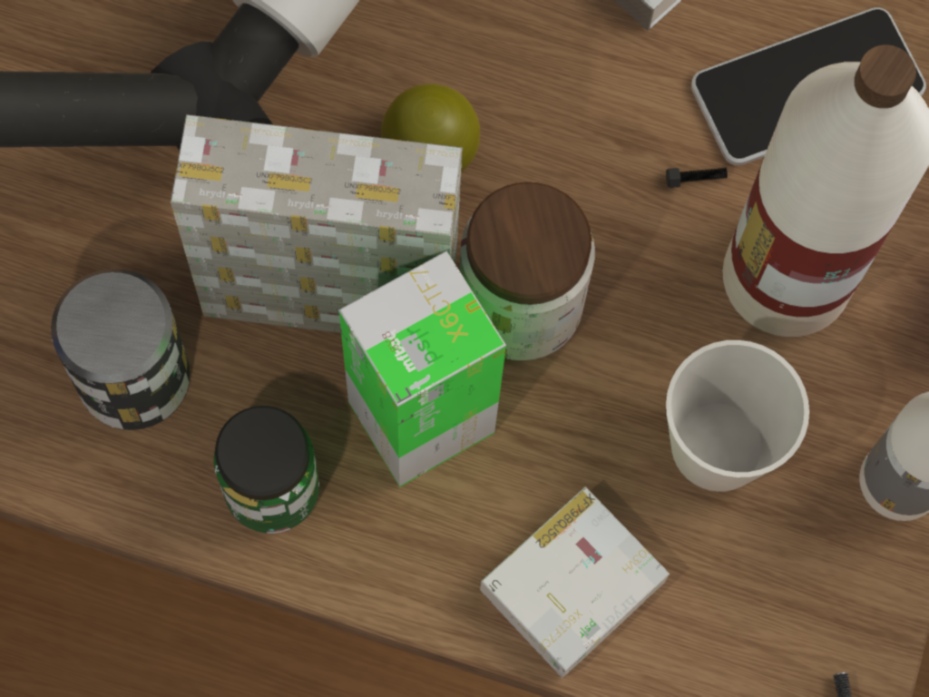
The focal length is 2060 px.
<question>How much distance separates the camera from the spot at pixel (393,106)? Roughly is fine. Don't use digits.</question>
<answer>one hundred thirty-seven centimetres</answer>
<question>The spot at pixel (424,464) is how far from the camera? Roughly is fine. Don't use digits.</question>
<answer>one hundred thirty-two centimetres</answer>
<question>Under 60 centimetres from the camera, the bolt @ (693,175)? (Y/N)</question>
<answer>N</answer>
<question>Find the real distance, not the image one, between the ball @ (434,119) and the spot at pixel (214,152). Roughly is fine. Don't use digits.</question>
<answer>twenty centimetres</answer>
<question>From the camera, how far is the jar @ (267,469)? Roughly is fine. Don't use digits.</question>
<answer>one hundred twenty-four centimetres</answer>
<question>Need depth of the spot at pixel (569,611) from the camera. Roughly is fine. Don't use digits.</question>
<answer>one hundred twenty-eight centimetres</answer>
